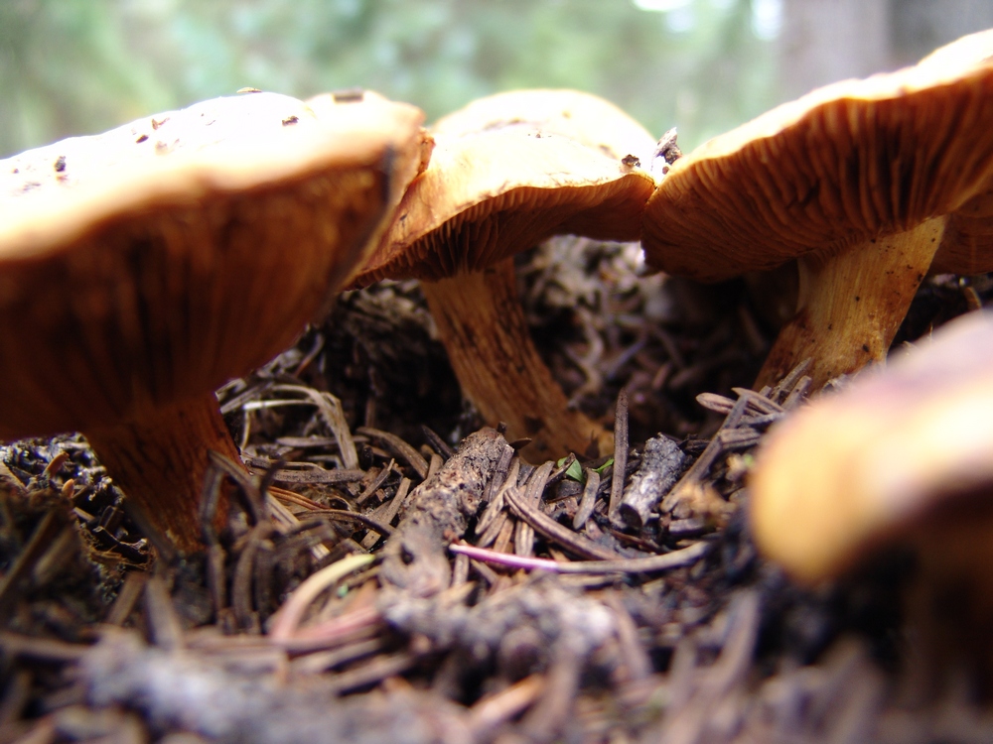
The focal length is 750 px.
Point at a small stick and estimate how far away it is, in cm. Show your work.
Location: (588, 565)
Opposite edges: (449, 548), (703, 556)
Size in pixels = sqrt((703 - 449)**2 + (556 - 548)**2) = 254 px
Physical size ~ 2.6 cm
Depth = focal length * physical size / size in pixels = 750 * 2.6 / 254 = 7.7 cm
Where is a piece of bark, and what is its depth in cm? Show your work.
Location: (439, 515)
Opposite edges: (399, 586), (491, 430)
Size in pixels = sqrt((491 - 399)**2 + (586 - 430)**2) = 181 px
Physical size ~ 2.1 cm
Depth = focal length * physical size / size in pixels = 750 * 2.1 / 181 = 8.7 cm
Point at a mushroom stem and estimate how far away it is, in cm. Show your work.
Location: (507, 364)
Opposite edges: (448, 279), (567, 453)
Size in pixels = sqrt((567 - 448)**2 + (453 - 279)**2) = 211 px
Physical size ~ 3.6 cm
Depth = focal length * physical size / size in pixels = 750 * 3.6 / 211 = 12.8 cm
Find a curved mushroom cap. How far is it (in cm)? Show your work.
Location: (506, 203)
Opposite edges: (354, 281), (646, 174)
Size in pixels = sqrt((646 - 354)**2 + (281 - 174)**2) = 311 px
Physical size ~ 4.3 cm
Depth = focal length * physical size / size in pixels = 750 * 4.3 / 311 = 10.4 cm
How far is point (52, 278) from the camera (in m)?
0.060
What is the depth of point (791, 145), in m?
0.085
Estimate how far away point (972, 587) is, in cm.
5.6
